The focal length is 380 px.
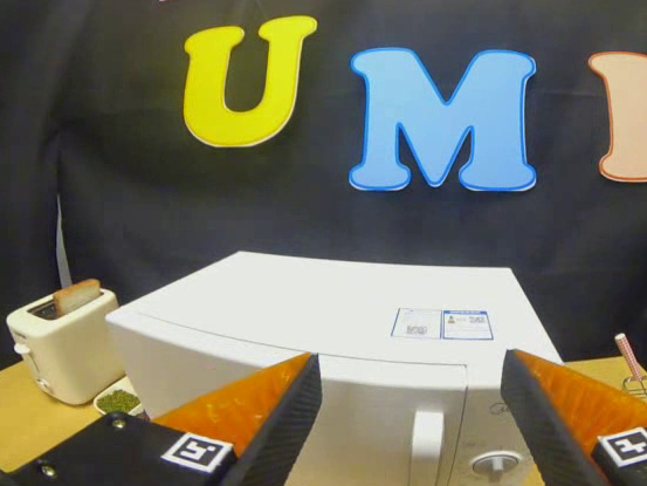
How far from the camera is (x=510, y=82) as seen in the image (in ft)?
1.856

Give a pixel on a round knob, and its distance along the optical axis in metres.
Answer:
(495,464), 0.230 metres

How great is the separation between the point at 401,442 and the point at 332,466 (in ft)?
0.249

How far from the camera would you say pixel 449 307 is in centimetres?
33.0

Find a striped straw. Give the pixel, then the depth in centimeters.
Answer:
[627,354], 32.9 centimeters

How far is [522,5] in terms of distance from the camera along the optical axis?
527mm

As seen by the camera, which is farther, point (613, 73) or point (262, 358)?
point (613, 73)

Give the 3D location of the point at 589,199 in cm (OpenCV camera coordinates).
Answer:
(46.1, -8.0, 55.3)

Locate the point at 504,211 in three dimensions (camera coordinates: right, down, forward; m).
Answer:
(0.314, -0.060, 0.613)

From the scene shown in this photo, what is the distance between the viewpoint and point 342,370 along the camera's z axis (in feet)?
0.809

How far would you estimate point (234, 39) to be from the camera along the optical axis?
28.48 inches

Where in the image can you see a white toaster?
[62,341]

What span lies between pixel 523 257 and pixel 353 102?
45.4 centimetres

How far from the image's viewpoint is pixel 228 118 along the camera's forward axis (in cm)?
75.2

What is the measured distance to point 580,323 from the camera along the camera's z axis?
588 millimetres

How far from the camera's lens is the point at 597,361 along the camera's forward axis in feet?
1.777

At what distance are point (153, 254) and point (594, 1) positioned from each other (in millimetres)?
1163

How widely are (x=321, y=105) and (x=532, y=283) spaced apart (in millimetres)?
551

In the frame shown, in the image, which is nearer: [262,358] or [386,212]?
[262,358]

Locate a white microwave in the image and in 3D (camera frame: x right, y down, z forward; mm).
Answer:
(344,332), at (14, 82, 301)

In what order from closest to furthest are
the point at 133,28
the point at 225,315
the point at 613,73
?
the point at 225,315 → the point at 613,73 → the point at 133,28
